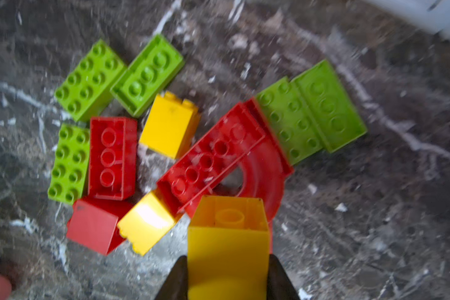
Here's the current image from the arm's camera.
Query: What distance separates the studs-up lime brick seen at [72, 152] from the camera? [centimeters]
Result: I'd say 18.3 cm.
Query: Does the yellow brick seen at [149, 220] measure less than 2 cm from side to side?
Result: No.
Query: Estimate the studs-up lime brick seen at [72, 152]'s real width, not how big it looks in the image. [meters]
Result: Close to 0.032 m.
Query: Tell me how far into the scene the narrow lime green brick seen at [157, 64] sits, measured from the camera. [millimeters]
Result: Estimated at 187 mm.
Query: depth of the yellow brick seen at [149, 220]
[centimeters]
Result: Around 16.4 cm.
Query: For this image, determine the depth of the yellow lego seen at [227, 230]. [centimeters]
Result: It's roughly 7.9 cm from the lens.
